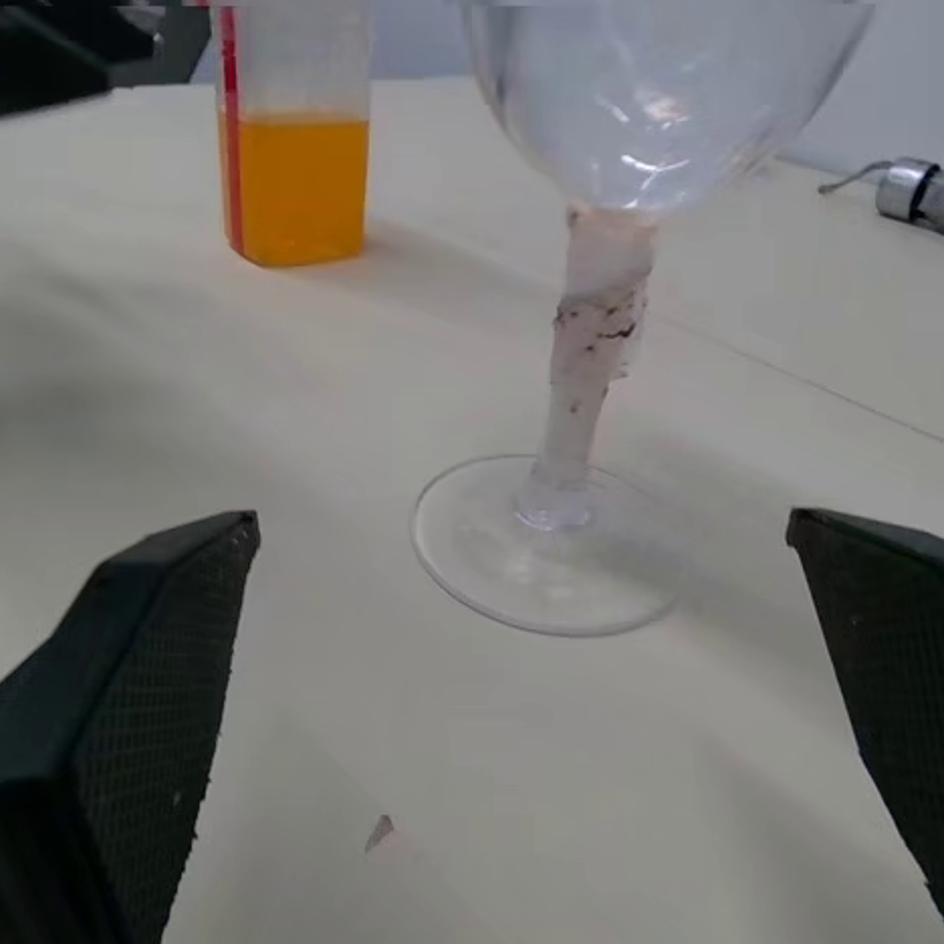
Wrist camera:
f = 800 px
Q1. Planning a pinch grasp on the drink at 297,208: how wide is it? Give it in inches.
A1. 2.3 in

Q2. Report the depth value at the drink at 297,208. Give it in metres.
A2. 0.329 m

